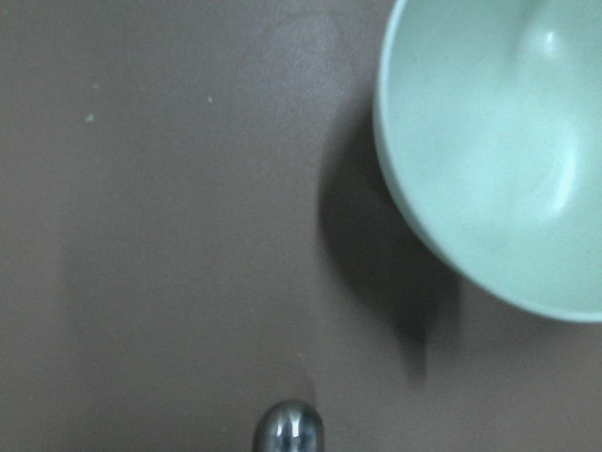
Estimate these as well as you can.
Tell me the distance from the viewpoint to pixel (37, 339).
around 16.5 centimeters
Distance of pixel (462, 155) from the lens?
around 17.7 centimeters
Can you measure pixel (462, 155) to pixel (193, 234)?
around 11.3 centimeters
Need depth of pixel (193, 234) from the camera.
around 17.3 centimeters
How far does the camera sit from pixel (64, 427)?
around 16.5 centimeters
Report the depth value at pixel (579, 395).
around 18.9 centimeters
